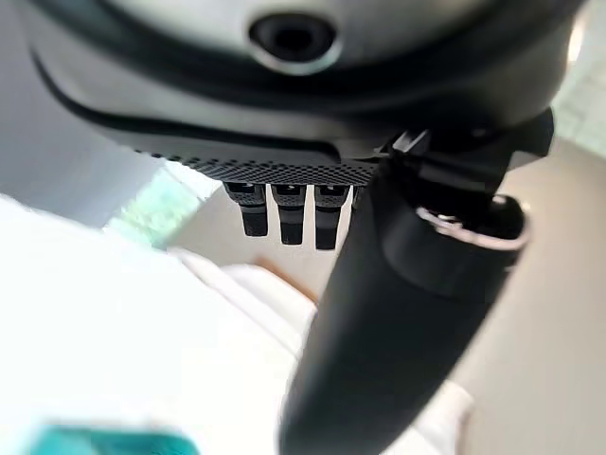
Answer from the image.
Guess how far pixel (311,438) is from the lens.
8.4 cm
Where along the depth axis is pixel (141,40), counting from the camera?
4.6 cm
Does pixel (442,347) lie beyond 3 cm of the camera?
Yes
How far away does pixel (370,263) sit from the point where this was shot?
6.1 cm
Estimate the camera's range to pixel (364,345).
6.6 cm
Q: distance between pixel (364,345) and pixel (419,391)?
1.8 cm
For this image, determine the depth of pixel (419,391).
6.8 cm
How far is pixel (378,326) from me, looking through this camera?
6.3 cm
